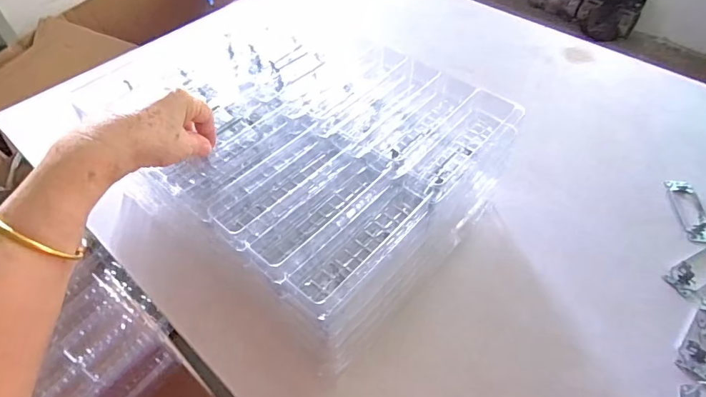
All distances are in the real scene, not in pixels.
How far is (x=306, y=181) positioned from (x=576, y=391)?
14.45 inches

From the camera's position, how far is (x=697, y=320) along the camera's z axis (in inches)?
20.55

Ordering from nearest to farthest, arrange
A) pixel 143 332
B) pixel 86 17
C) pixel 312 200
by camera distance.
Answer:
pixel 312 200 < pixel 143 332 < pixel 86 17

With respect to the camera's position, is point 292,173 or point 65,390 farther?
point 65,390

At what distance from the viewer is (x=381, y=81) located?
1.946 feet

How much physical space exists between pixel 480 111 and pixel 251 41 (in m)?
0.332

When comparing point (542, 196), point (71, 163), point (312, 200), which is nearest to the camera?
point (71, 163)

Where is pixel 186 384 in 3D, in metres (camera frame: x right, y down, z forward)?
(-0.363, 0.407, 0.950)

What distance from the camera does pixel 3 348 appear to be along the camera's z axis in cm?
28.8

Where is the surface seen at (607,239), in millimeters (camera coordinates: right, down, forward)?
(354, 57, 603)

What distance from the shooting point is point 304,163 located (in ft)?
1.594

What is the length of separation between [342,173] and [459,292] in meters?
0.210

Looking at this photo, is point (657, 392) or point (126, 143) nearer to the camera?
point (126, 143)

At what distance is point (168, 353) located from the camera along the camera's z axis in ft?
2.476

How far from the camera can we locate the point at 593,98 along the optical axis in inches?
30.74

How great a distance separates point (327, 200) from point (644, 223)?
1.555 ft

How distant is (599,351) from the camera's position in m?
0.497

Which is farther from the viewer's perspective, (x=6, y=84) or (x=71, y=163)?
(x=6, y=84)

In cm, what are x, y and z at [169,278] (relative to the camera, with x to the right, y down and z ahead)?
(-23.1, 10.0, 54.5)

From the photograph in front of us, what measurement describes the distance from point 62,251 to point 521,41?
0.881 m

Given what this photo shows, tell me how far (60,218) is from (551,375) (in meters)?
0.492

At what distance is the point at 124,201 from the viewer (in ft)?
2.073

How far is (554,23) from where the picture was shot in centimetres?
254.5
